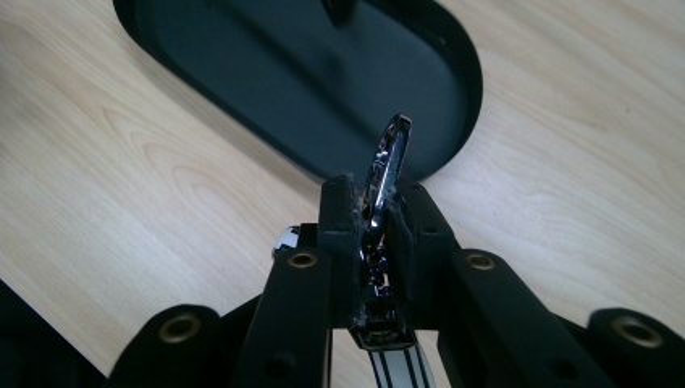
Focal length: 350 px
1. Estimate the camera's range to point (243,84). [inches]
About 10.7 inches from the camera.
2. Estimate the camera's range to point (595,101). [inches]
About 10.6 inches from the camera.
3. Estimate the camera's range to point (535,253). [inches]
About 9.8 inches from the camera.
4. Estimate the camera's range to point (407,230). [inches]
About 3.2 inches from the camera.
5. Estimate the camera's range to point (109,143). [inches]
About 10.6 inches from the camera.
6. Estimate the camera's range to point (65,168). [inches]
About 10.5 inches from the camera.
